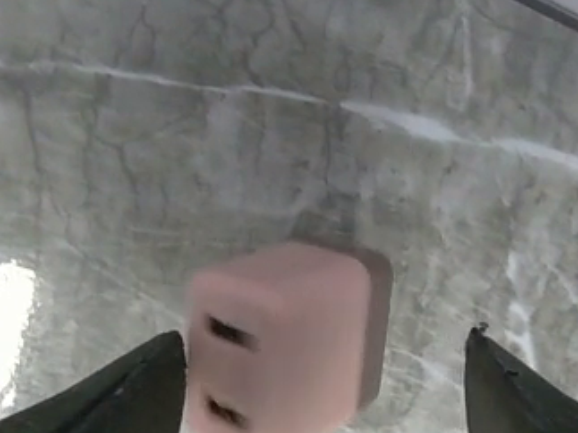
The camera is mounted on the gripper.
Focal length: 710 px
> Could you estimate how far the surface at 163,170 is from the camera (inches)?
6.8 in
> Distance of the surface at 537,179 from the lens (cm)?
19.3 cm
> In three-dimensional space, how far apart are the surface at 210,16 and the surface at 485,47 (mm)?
70 mm
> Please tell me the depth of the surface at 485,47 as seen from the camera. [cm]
18.1 cm
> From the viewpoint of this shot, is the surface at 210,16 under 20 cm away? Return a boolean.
true
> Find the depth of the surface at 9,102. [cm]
16.3 cm
